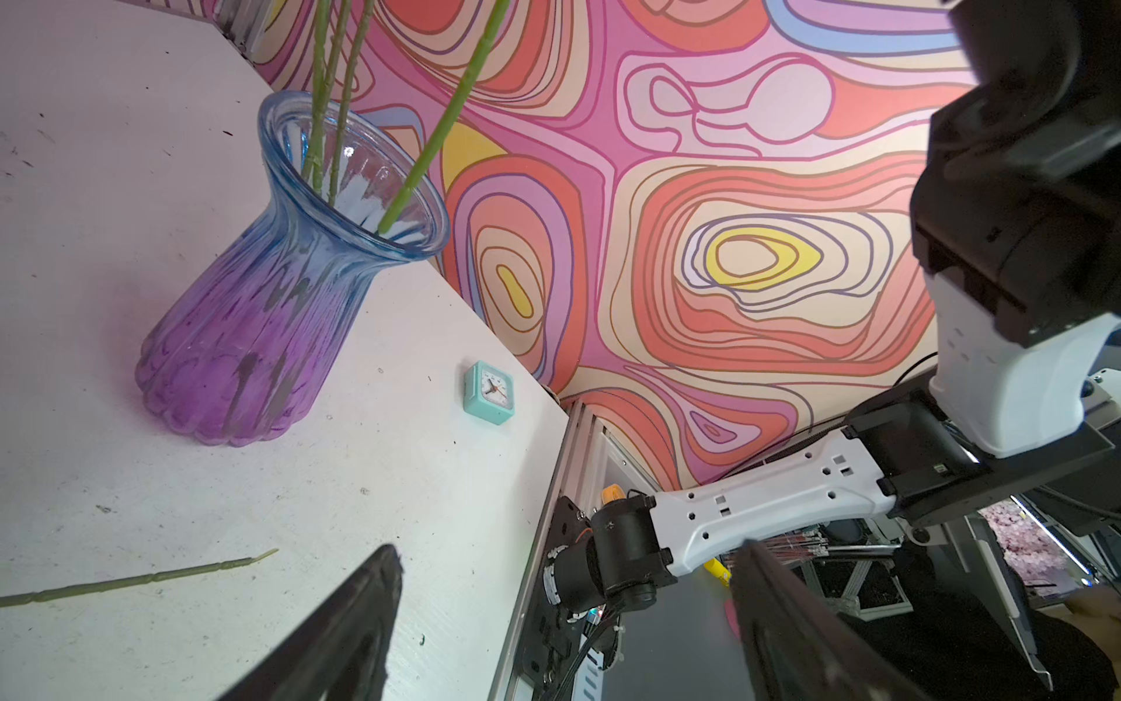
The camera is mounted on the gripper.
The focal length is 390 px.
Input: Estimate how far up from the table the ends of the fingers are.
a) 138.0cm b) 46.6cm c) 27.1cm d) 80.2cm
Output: c)
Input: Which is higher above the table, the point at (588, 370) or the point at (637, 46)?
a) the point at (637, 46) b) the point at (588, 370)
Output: a)
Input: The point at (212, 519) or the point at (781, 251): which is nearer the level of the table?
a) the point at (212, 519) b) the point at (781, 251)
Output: a)
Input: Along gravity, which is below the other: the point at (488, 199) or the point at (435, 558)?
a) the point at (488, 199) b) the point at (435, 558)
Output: b)
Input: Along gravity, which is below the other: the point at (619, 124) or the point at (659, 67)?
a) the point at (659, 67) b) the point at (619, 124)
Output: b)
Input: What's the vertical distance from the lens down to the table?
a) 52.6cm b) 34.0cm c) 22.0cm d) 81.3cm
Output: b)
